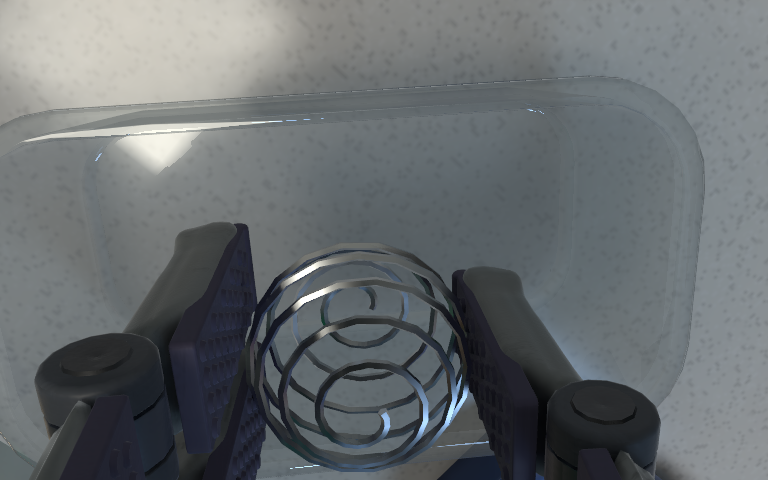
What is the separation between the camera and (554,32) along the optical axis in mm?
202

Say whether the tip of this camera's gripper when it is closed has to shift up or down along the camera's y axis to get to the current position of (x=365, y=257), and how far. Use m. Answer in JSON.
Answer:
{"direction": "up", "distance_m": 0.019}

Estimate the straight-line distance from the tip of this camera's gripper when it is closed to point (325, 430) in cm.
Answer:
1.7

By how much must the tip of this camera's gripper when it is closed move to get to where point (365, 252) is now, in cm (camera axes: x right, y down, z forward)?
(0.1, -2.0, -0.3)

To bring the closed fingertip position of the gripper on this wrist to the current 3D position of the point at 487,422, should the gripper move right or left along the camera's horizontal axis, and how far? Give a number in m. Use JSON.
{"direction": "right", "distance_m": 0.022}

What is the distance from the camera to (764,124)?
21.7 cm

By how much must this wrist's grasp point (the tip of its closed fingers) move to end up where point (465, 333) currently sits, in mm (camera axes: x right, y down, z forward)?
(20, -4, 4)

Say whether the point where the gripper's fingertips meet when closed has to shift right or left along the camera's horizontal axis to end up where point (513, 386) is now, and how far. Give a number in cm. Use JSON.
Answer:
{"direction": "right", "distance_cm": 2.4}

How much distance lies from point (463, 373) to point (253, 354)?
0.127ft

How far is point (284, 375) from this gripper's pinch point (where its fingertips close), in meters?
0.02

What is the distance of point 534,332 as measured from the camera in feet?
0.39

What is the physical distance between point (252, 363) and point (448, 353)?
0.131ft

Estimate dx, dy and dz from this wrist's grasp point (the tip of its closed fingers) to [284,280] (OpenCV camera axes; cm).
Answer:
(-1.3, -1.5, -0.4)

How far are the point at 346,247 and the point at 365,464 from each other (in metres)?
0.04

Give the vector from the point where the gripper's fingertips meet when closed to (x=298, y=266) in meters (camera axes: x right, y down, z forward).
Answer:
(-0.011, -0.017, 0.003)

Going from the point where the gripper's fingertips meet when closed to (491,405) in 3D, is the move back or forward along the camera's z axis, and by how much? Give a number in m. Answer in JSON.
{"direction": "back", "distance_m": 0.017}

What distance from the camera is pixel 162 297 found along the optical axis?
108 mm

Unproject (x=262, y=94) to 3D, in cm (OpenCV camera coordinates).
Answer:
(-3.4, -4.1, 20.1)

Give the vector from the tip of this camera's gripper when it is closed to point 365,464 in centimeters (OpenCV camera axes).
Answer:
(0.1, 1.7, -0.7)

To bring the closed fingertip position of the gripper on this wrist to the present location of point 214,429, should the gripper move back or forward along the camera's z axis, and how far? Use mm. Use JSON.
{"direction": "back", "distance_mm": 30}
